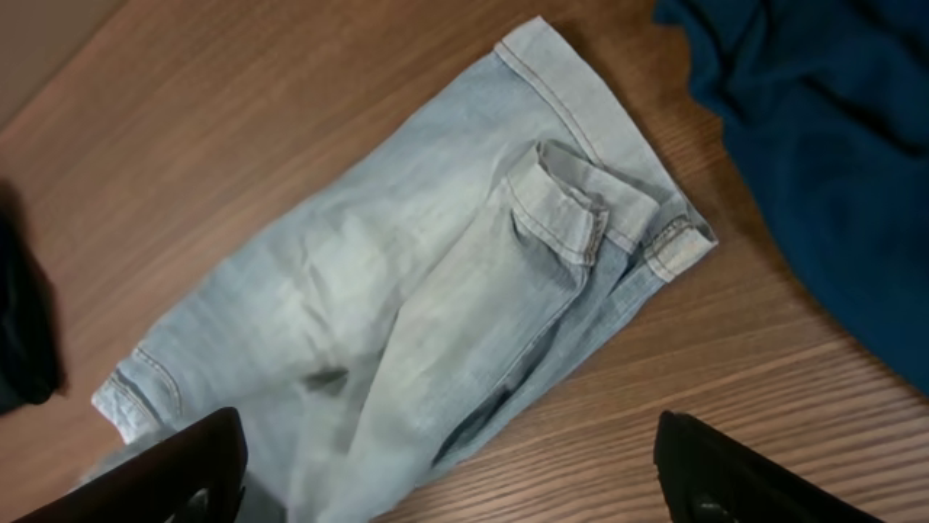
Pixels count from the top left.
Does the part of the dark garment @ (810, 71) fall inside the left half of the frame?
no
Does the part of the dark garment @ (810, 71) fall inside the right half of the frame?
yes
